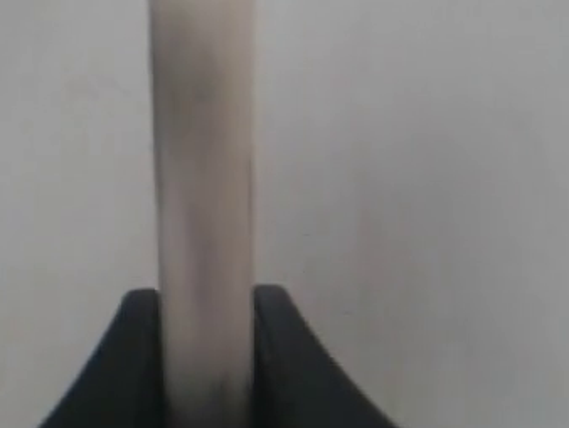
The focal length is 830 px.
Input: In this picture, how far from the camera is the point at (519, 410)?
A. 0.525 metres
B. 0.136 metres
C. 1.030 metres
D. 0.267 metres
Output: D
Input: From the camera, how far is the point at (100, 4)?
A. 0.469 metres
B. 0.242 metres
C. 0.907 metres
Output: A
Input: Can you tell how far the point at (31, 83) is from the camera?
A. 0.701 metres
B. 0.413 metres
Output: B
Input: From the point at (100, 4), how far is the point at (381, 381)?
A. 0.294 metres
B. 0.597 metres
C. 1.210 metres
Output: A
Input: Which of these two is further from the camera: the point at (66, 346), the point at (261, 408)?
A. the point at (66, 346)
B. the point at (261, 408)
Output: A
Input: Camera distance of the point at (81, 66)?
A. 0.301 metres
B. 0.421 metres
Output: B
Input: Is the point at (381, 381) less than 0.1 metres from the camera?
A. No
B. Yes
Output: A
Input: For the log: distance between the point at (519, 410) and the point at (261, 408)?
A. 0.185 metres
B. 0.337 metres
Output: A
